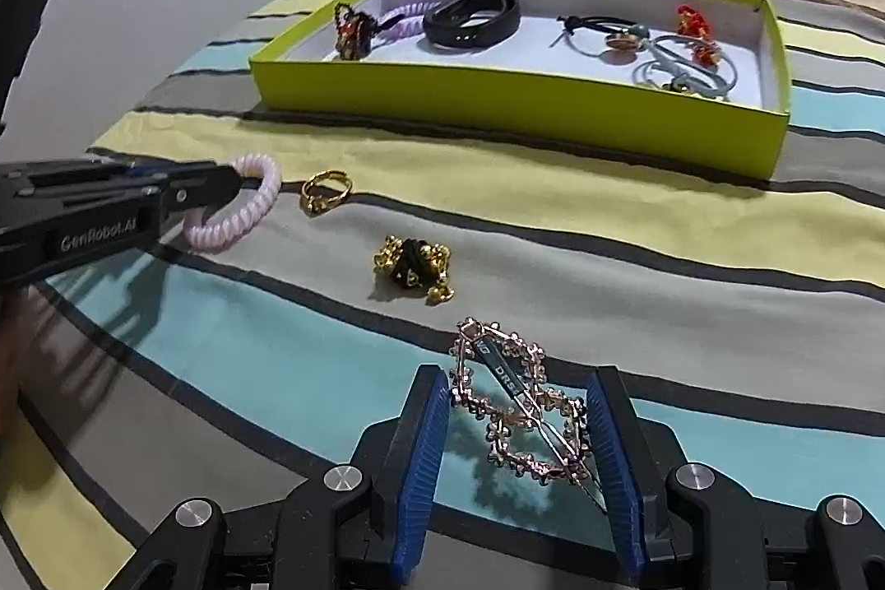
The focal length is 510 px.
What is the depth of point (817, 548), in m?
0.059
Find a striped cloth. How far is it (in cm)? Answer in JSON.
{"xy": [829, 327], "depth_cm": 14.1}
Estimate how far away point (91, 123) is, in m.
1.073
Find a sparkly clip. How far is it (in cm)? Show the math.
Location: (414, 264)
Opposite edges: (405, 290), (432, 244)
Span in pixels = √((432 - 405)² + (290 - 244)²) = 53 px
Actual span ≈ 1.8 cm
Depth = focal length × actual span / span in pixels = 510 × 1.8 / 53 = 17.3 cm
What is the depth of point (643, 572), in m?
0.063
